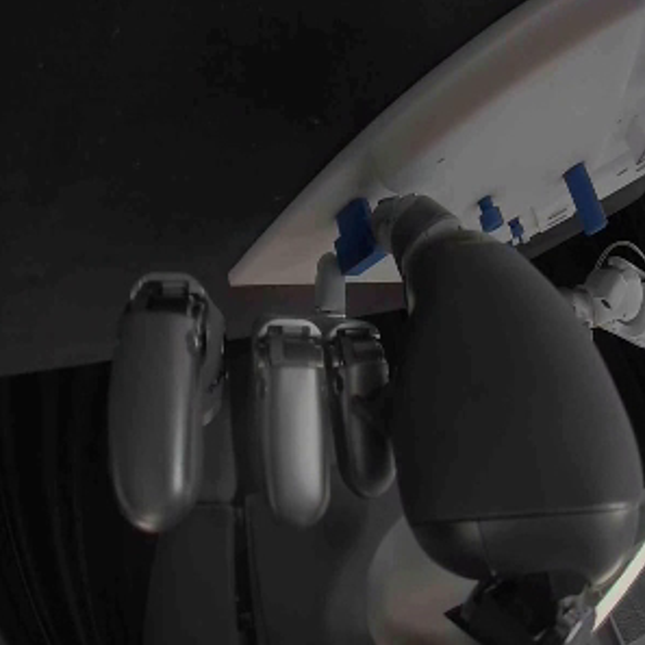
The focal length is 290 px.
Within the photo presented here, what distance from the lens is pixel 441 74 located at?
7.7cm

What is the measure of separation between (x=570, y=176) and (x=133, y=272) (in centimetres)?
25.8

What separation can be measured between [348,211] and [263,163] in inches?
1.88

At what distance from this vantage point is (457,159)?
0.096 m

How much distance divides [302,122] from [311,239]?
0.071m

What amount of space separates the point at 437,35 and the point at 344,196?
72 mm

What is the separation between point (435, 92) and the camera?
81mm

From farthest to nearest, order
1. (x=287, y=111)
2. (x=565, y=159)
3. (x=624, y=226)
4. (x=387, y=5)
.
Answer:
(x=624, y=226), (x=565, y=159), (x=287, y=111), (x=387, y=5)

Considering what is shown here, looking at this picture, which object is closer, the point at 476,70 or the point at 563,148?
the point at 476,70

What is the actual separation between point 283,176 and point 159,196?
0.050 metres

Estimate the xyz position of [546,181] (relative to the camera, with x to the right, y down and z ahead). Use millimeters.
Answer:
(136, -70, 134)

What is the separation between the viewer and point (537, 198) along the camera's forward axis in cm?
15.8

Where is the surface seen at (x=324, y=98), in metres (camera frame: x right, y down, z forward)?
(-0.002, -0.059, 0.086)

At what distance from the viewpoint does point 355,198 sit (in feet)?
0.442

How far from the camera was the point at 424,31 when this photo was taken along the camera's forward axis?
0.066 m

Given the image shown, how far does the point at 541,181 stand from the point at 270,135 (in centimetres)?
15.7

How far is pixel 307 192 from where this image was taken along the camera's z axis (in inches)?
4.97

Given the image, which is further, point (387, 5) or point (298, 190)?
point (298, 190)

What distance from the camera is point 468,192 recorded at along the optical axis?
4.91 inches

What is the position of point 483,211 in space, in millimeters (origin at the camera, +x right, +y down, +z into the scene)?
(86, -48, 136)

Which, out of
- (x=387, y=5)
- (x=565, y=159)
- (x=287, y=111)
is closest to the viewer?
(x=387, y=5)

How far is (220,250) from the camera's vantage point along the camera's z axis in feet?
0.502

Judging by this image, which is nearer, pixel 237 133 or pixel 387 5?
pixel 387 5
